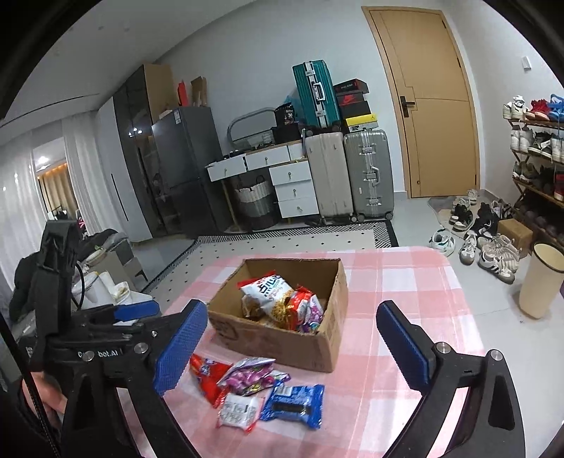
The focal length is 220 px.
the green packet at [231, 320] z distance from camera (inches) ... no green packet in view
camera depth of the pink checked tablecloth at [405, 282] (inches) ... 18.0
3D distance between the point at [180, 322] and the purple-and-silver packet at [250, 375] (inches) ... 10.3
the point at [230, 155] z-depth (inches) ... 87.3
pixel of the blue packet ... [294, 404]
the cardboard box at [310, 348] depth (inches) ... 11.2
